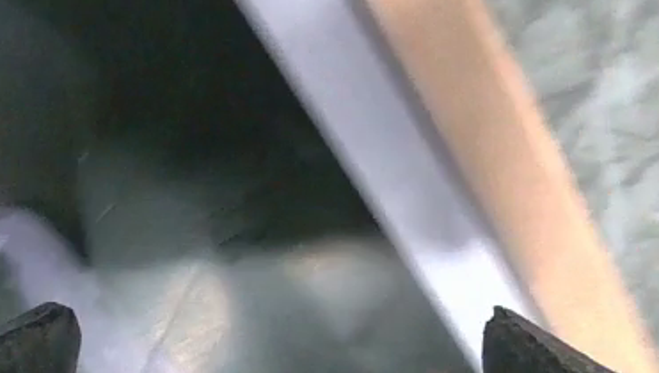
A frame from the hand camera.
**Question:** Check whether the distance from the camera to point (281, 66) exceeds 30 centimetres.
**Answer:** No.

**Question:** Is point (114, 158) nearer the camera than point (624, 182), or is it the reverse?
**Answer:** point (114, 158)

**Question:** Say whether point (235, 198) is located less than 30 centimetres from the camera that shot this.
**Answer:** Yes.

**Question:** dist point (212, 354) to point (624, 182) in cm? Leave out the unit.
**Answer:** 10.1

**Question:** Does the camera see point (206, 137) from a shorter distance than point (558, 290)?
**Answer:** Yes.

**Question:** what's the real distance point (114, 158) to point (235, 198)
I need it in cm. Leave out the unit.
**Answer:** 2.6

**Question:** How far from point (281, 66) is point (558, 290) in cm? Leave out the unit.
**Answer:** 8.5

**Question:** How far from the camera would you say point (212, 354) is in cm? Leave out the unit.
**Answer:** 17.3

